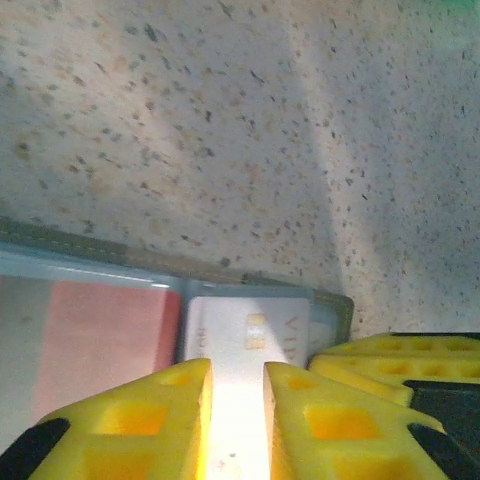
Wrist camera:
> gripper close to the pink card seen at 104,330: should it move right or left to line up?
left
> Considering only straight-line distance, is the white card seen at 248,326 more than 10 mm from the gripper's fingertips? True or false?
true
